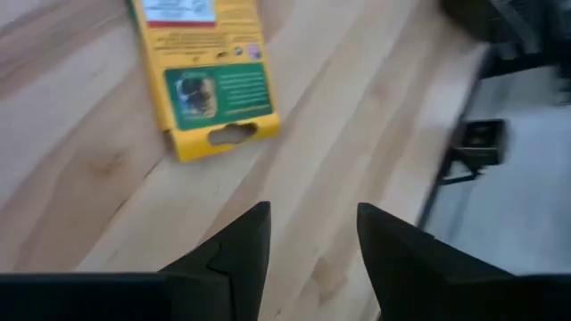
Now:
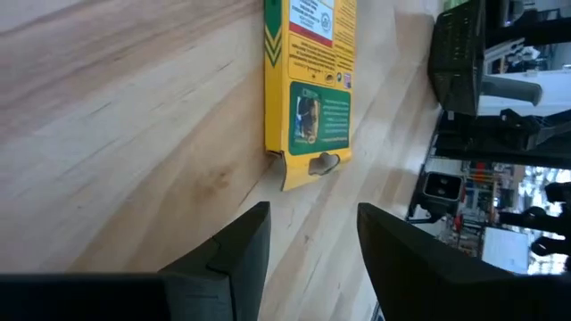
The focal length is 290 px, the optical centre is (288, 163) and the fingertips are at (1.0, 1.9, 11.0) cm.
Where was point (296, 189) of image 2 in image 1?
[206, 159]
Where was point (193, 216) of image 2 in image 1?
[92, 194]
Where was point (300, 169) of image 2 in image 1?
[197, 142]
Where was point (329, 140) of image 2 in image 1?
[239, 111]
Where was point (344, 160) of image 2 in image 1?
[268, 126]
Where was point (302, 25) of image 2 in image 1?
[166, 19]
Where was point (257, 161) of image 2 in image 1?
[157, 140]
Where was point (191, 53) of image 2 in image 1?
[54, 73]
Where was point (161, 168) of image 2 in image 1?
[49, 159]
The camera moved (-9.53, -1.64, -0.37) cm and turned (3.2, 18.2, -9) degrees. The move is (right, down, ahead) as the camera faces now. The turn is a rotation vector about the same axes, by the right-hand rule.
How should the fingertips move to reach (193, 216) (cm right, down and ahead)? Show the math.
In image 1: (92, 194)
Lens distortion: small
With the camera's turn undone = (92, 194) rotated by (-3.2, -18.2, 9) degrees = (-94, 173)
Shift in x = -94 - 193 = -287 px
Pixels from centre = -94 - 288 = -382 px
Depth = (focal length * move right - pixels from centre * move ahead) / shift = (290 * (-9.53) - (-382) * (-0.37)) / (-287) = (-2763.7 - 141.34) / (-287) = -2905.04 / (-287) = 10.1 cm
Right of the camera = (x - centre x) * depth / focal length = (193 - 288) * 10.1 / 290 = -3.3 cm
Down from the camera = (y - centre y) * depth / focal length = (216 - 163) * 10.1 / 290 = 1.8 cm
Offset = (right, down, depth) - fingertips = (-3.3, 1.8, 10.1) - (1.0, 1.9, 11.0) = (-4.3, -0.1, -0.9) cm
Between the fingers? maybe
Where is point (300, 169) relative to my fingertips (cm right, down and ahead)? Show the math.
In image 1: (197, 142)
Lens distortion: small
With the camera's turn undone = (197, 142) rotated by (-3.2, -18.2, 9) degrees = (86, 132)
Shift in x = 86 - 300 = -214 px
Pixels from centre = 86 - 288 = -202 px
Depth = (focal length * move right - pixels from centre * move ahead) / shift = (290 * (-9.53) - (-202) * (-0.37)) / (-214) = (-2763.7 - 74.74) / (-214) = -2838.44 / (-214) = 13.3 cm
Right of the camera = (x - centre x) * depth / focal length = (300 - 288) * 13.3 / 290 = 0.6 cm
Down from the camera = (y - centre y) * depth / focal length = (169 - 163) * 13.3 / 290 = 0.3 cm
Offset = (right, down, depth) - fingertips = (0.6, 0.3, 13.3) - (1.0, 1.9, 11.0) = (-0.4, -1.6, 2.3) cm
Between the fingers? no
